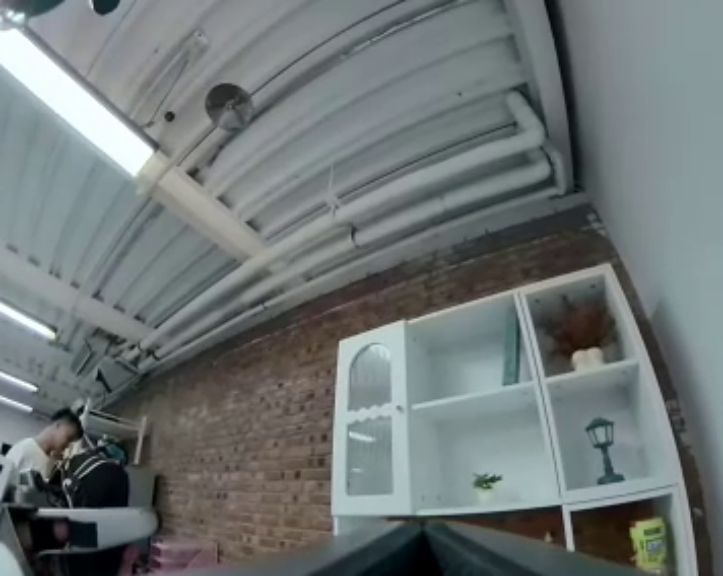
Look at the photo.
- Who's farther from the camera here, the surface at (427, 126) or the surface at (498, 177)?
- the surface at (427, 126)
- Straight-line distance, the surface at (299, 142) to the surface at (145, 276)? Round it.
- 1.9 m
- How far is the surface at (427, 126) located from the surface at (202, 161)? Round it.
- 1.3 m
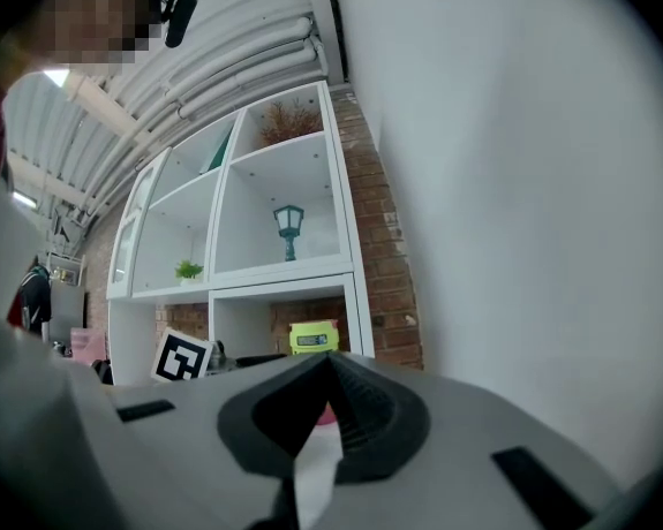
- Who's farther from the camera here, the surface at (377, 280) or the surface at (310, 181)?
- the surface at (377, 280)
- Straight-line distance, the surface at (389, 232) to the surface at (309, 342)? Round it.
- 0.5 m
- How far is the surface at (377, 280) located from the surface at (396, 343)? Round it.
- 0.2 m
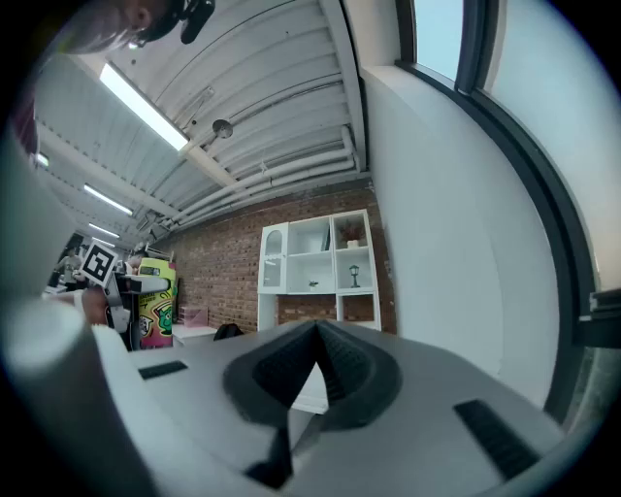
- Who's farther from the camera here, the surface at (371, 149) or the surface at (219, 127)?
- the surface at (371, 149)
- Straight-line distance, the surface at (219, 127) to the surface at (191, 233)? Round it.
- 2.5 m
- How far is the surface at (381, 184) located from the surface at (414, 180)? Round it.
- 0.7 m
